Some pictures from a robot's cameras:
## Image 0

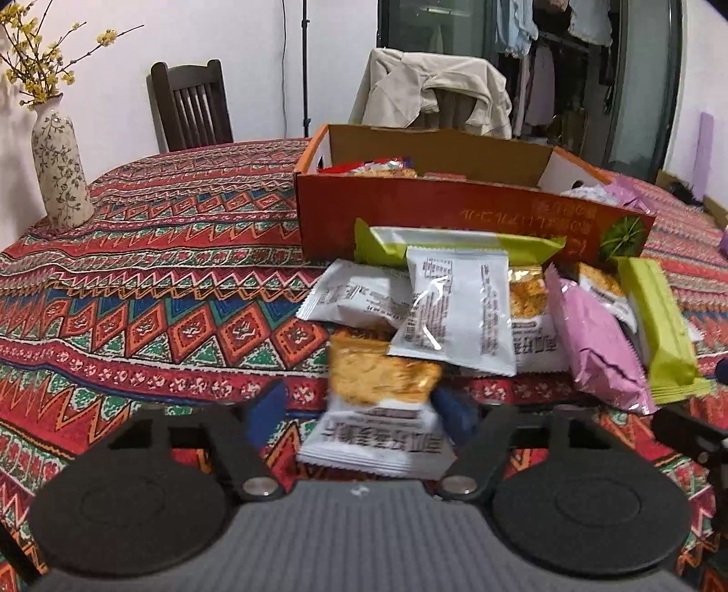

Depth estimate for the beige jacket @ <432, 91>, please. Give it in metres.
Somewhere near 1.009 metres.
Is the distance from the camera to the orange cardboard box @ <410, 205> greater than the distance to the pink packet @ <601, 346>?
Yes
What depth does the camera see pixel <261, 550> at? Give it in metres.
About 0.041 metres.
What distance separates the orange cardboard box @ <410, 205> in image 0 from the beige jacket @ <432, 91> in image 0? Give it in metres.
That's roughly 1.050 metres.
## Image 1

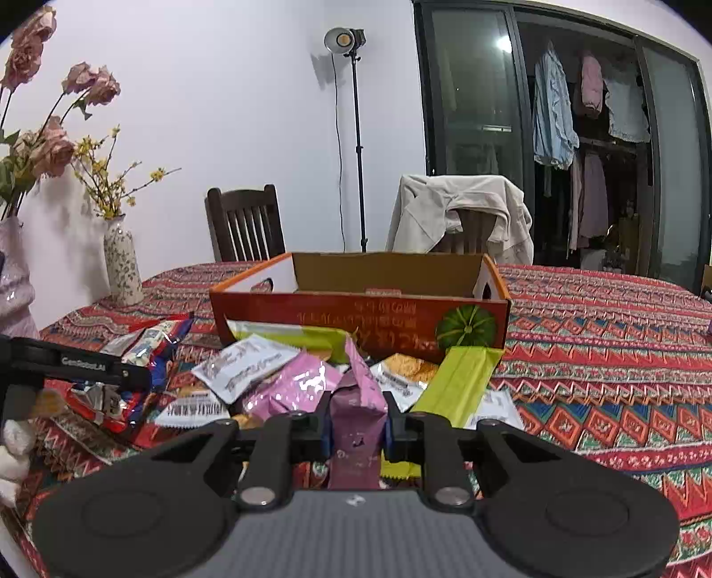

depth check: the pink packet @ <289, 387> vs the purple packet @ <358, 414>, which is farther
I think the pink packet.
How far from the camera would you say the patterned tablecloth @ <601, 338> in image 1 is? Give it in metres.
0.342 metres or so.
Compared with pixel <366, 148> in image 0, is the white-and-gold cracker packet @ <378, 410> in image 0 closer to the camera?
Yes
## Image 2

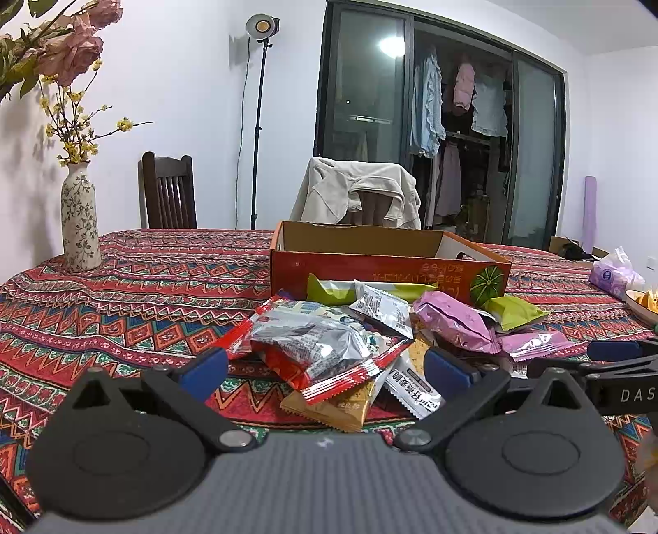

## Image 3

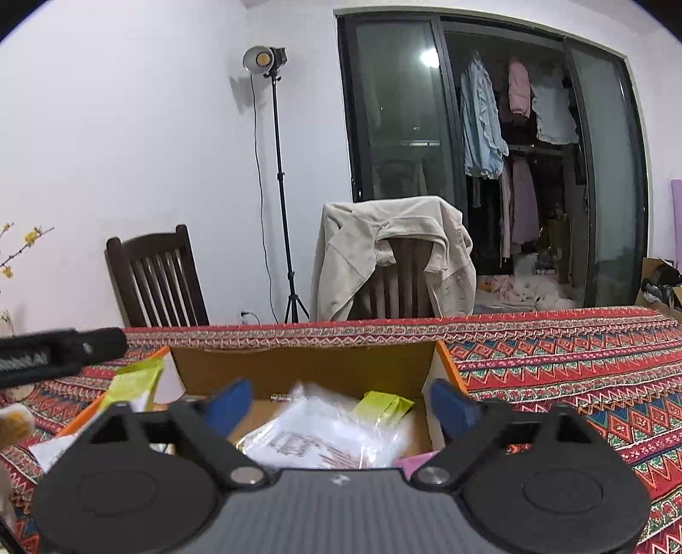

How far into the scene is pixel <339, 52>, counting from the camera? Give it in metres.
Pixel <339, 52> sits about 1.496 metres away.
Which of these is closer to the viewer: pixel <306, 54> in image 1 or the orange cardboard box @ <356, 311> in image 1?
The orange cardboard box @ <356, 311> in image 1, I think.
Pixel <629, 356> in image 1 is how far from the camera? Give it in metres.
The depth is 0.293 metres.
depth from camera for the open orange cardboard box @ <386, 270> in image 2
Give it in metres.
0.361 metres, roughly.
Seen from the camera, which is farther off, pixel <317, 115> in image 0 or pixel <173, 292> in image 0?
Pixel <317, 115> in image 0 is the more distant one.
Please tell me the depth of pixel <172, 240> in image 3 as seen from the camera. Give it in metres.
Roughly 1.000 metres from the viewpoint.
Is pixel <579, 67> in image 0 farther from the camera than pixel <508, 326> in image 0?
Yes
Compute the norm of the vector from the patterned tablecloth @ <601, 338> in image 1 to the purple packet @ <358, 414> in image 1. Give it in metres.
~0.395 metres
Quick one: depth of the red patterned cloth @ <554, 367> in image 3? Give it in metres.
Approximately 0.352 metres.
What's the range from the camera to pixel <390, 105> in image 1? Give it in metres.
Its depth is about 1.686 metres.
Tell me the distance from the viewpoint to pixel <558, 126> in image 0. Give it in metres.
Close to 3.026 metres.
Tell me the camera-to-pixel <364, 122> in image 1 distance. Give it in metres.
It's about 1.717 metres away.
